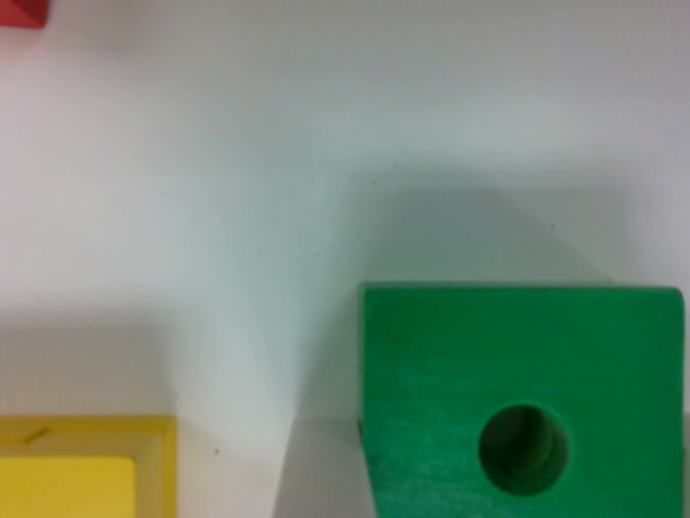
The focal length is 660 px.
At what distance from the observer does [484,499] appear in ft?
0.363

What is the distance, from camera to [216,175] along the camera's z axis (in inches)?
5.47

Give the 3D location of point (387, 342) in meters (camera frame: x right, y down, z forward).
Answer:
(0.007, 0.014, 0.111)

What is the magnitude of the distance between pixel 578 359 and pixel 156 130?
94 millimetres

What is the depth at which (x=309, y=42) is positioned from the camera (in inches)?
5.46

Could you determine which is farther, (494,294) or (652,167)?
(652,167)

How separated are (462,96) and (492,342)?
0.056 meters

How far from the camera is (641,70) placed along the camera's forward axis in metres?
0.140

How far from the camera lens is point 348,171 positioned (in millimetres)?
139

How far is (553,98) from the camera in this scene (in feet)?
0.457

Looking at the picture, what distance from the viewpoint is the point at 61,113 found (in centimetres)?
13.9

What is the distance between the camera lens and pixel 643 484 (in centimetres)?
11.1

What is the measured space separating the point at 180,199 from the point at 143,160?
0.43 inches

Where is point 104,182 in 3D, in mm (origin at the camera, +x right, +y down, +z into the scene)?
(-50, -16, 139)

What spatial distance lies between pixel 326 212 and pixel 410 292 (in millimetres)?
36

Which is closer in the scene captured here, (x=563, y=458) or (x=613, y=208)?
(x=563, y=458)

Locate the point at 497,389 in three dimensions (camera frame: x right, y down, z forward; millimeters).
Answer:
(25, 22, 110)

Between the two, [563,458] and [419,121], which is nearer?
[563,458]

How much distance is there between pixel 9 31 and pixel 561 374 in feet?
0.419

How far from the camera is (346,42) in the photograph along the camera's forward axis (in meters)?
0.139

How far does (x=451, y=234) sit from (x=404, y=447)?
48mm
